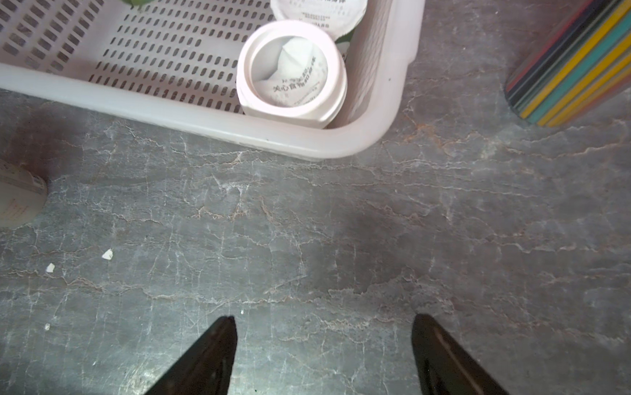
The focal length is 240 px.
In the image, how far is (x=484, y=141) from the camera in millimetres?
224

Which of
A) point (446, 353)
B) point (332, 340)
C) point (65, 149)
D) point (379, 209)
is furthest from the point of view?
point (65, 149)

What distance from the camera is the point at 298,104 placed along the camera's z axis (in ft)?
0.501

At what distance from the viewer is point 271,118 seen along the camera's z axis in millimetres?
147

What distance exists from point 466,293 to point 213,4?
1.221 ft

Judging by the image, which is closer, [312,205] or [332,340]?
[332,340]

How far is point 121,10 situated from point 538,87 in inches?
17.10

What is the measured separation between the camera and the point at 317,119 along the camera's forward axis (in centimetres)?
14.9

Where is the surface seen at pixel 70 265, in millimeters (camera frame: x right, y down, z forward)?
(-208, 54, 213)

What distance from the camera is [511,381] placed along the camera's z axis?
0.176 meters

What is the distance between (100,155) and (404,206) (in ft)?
0.950

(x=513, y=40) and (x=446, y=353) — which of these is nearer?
(x=446, y=353)

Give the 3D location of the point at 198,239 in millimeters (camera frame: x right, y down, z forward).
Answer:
(-101, 34, 213)

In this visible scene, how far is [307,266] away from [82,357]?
7.22 inches

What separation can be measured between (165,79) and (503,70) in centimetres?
34.6

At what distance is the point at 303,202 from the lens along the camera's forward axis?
217 mm

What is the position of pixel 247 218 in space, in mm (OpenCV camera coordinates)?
(-59, 17, 216)

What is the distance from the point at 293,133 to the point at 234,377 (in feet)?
0.574

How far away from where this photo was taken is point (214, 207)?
22.0 centimetres

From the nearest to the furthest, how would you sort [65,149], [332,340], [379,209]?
[332,340]
[379,209]
[65,149]

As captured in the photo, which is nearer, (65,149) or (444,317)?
(444,317)

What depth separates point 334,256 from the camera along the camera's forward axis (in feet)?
0.670

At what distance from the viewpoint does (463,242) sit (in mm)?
202
